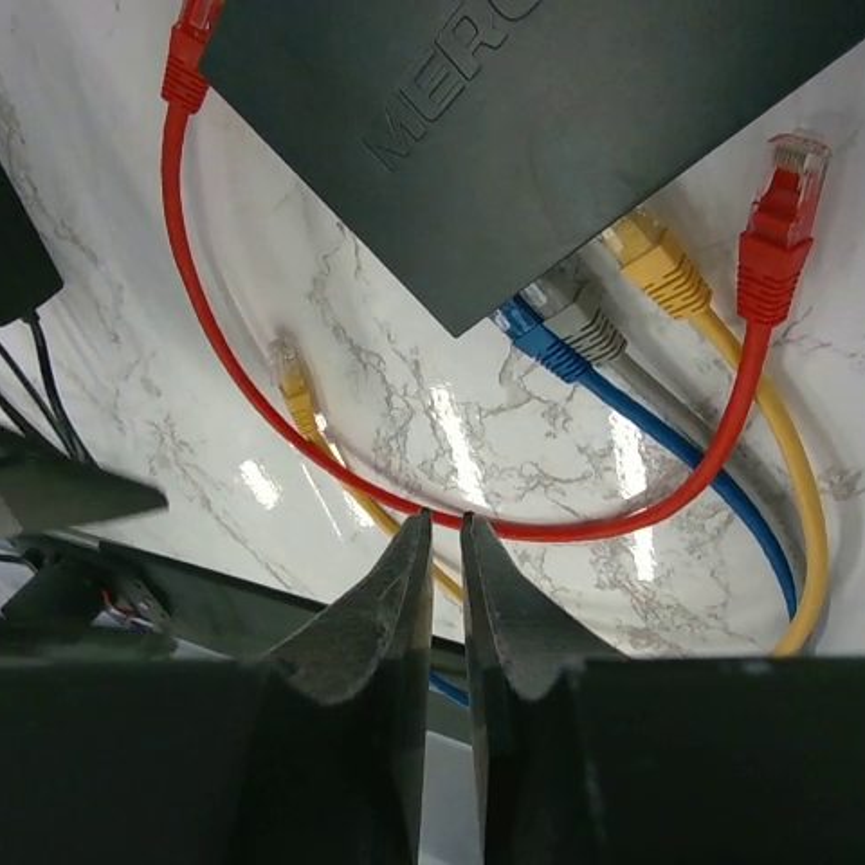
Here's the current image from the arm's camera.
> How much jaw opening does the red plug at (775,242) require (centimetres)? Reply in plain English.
Width-wise, the red plug at (775,242) comes in at 1.5 cm.
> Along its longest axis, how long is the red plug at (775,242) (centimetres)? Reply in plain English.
Along its longest axis, the red plug at (775,242) measures 4.1 cm.
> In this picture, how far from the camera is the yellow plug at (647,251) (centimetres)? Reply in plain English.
The range from the camera to the yellow plug at (647,251) is 17.1 cm.
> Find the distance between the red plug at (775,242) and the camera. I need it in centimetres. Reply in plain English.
The distance from the camera to the red plug at (775,242) is 15.6 cm.
